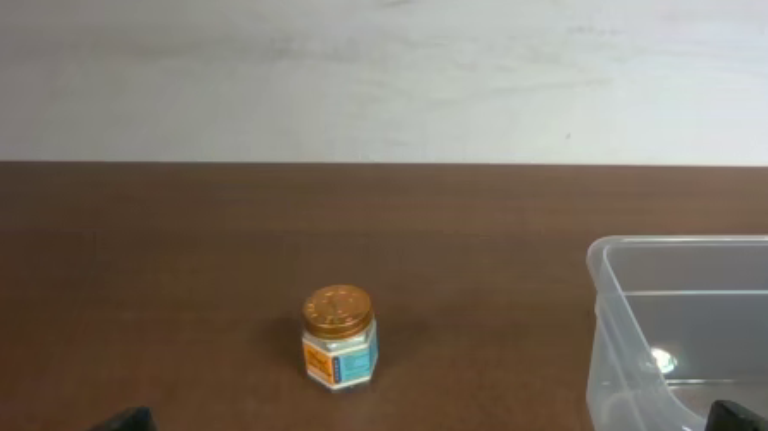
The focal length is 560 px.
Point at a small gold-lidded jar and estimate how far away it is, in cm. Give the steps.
Pixel: (337, 311)
Edges: (340, 285), (340, 388)
Size in pixels = 388 - 285 = 103 px
True size ≈ 6.1 cm
Depth = focal length * true size / size in pixels = 560 * 6.1 / 103 = 33.2 cm
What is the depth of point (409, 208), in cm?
54.5
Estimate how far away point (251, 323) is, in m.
0.39
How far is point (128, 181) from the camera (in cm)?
59.2
